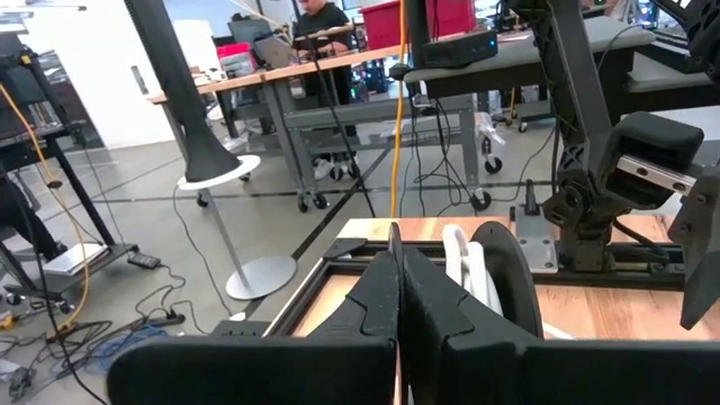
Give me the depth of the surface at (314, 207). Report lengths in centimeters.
Around 267 cm.

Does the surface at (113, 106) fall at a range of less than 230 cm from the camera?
no

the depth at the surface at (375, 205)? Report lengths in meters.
Maybe 2.49 m.

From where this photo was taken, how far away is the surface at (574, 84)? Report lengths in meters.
Approximately 0.40 m.

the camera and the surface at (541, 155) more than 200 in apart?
no

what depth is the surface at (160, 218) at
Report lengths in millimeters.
I'd estimate 3123 mm.

